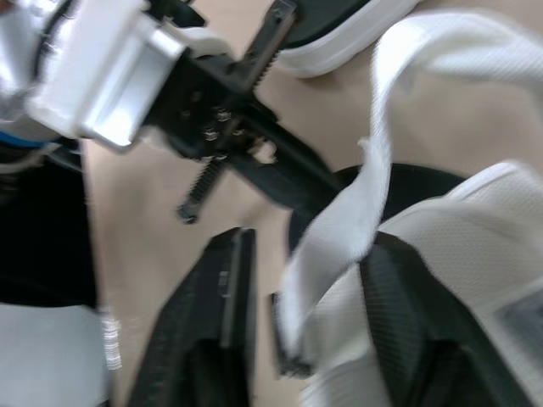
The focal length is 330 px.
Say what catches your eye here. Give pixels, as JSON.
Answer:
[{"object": "loose strap", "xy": [373, 170]}]

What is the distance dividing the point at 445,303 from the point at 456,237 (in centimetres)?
5.1

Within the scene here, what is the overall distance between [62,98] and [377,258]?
96 mm

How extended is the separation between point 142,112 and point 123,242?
0.641 ft

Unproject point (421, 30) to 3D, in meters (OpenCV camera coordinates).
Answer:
(0.036, -0.043, 0.080)

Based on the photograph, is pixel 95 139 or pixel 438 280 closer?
pixel 438 280

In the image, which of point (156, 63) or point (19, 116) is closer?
point (156, 63)

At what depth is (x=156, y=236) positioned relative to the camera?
0.823 feet

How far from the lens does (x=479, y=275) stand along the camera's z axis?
100mm

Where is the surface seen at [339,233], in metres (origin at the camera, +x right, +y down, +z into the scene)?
(0.017, 0.007, 0.084)

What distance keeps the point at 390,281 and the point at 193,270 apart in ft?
0.139

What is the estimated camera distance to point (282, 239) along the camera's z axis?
19.5 centimetres

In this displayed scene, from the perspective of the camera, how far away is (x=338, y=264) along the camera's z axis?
0.084 m

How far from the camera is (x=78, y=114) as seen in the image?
0.096 m

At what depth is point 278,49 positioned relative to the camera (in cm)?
14.5

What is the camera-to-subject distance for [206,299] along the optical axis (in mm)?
63

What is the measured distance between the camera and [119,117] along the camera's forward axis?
0.099 metres

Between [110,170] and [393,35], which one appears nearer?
[393,35]
